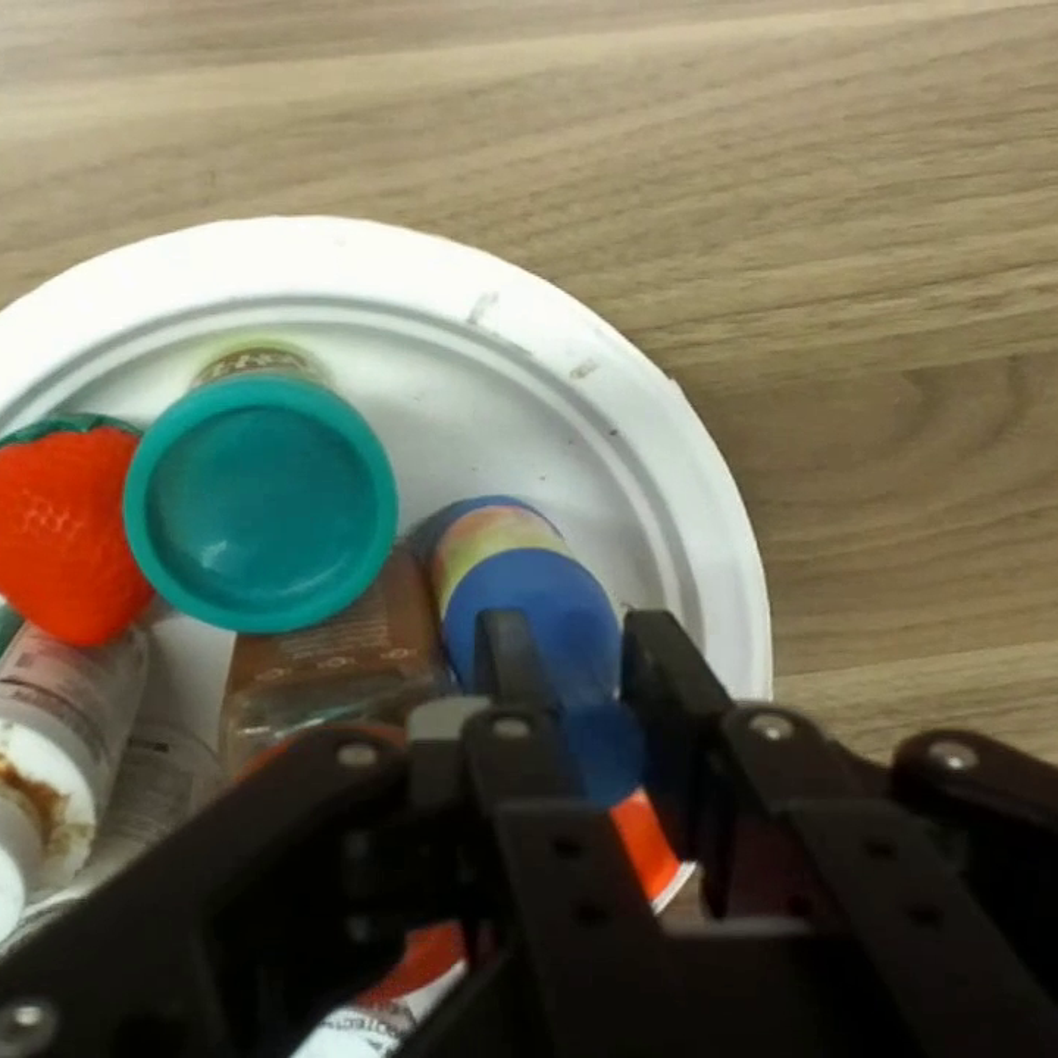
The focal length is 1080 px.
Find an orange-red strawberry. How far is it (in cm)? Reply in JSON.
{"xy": [50, 537], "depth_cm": 21.3}
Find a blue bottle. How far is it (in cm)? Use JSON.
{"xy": [537, 588], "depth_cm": 19.4}
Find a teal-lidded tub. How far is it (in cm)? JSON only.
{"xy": [260, 501], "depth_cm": 20.1}
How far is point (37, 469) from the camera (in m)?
0.21
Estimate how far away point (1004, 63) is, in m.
0.23
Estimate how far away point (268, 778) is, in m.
0.12
